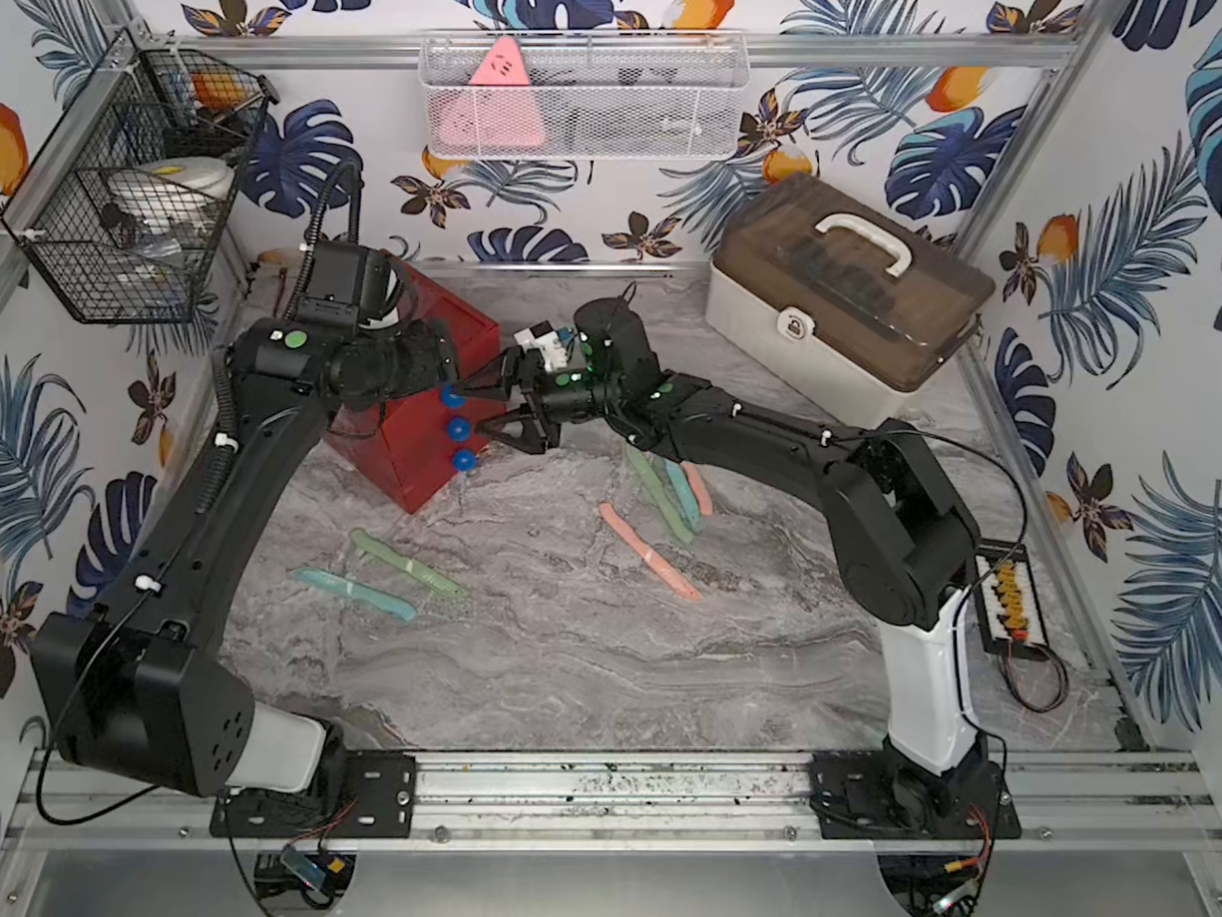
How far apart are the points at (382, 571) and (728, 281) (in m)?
0.602
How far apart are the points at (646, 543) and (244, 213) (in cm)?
79.3
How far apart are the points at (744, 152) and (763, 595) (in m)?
0.626
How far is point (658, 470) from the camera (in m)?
1.002
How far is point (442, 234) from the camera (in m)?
1.229
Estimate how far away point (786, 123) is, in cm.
106.3
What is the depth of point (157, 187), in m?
0.806
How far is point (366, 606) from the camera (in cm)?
88.7
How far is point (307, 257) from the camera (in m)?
0.606
